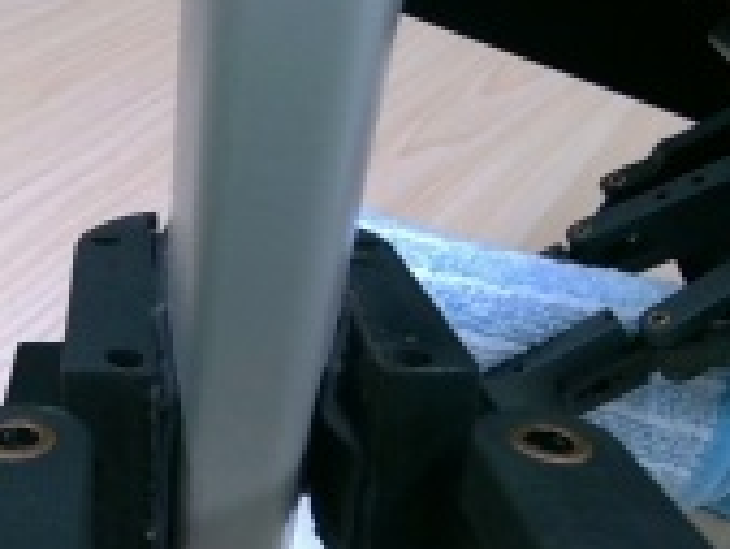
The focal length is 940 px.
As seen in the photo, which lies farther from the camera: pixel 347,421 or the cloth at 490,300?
the cloth at 490,300
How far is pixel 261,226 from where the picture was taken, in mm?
71 mm
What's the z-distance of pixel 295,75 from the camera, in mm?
65 mm
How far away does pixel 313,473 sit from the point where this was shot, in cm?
9.1 cm
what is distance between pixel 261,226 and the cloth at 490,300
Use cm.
20.5 cm
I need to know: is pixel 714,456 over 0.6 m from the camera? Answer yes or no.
no
